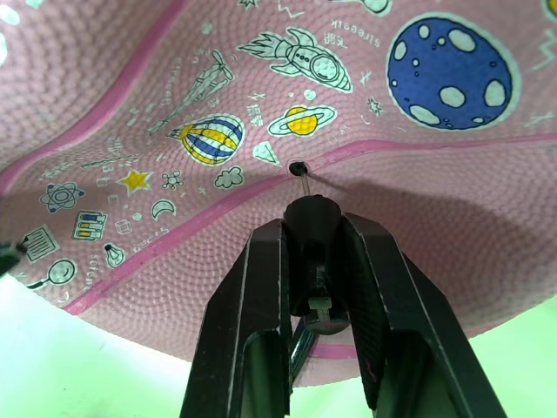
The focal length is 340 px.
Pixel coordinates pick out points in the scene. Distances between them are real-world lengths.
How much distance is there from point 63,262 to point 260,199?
0.07 metres

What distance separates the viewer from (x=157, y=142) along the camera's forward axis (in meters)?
0.10

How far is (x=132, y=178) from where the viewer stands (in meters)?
0.11

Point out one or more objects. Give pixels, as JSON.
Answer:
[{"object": "needle", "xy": [303, 179]}]

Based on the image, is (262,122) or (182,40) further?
(262,122)

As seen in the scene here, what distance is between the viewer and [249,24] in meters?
0.07

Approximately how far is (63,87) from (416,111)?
0.08m

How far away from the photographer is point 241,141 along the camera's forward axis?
11.1cm

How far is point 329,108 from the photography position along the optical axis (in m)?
0.10

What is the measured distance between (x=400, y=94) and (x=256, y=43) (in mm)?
36

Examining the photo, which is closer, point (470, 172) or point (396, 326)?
point (396, 326)

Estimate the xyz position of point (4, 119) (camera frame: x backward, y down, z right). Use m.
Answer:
(-0.063, -0.016, -0.052)

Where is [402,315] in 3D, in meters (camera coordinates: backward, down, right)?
(-0.062, 0.020, 0.023)

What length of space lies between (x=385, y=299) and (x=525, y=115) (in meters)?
0.05

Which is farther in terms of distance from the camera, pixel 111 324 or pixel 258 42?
pixel 111 324

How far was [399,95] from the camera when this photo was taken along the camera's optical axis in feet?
0.27

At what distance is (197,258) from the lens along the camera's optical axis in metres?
0.12

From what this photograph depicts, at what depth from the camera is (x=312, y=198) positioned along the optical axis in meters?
0.10
